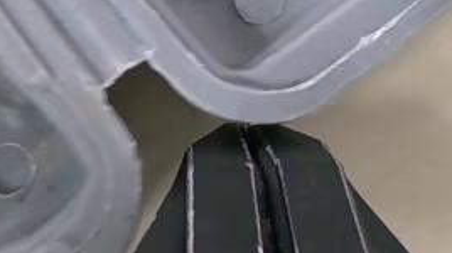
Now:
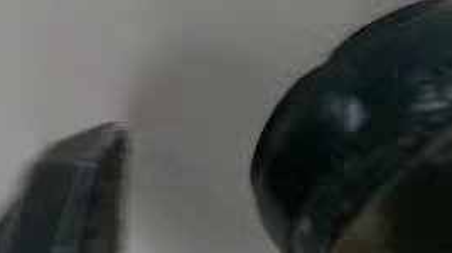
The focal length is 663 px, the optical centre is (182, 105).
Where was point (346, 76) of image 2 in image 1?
on the gripper
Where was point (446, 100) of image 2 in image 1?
moved
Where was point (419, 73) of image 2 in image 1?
moved
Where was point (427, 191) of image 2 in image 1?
on the gripper
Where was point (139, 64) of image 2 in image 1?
out of view
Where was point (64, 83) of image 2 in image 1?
out of view
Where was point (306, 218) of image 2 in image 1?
on the gripper
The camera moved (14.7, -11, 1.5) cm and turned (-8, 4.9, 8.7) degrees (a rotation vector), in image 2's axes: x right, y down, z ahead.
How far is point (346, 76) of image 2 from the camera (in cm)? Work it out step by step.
Same point in image 1: it moves with the camera, so can't triangulate
Estimated depth: about 8.1 cm
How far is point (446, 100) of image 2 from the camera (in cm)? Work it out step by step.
Same point in image 1: it moved, so can't triangulate
Estimated depth: about 7.6 cm
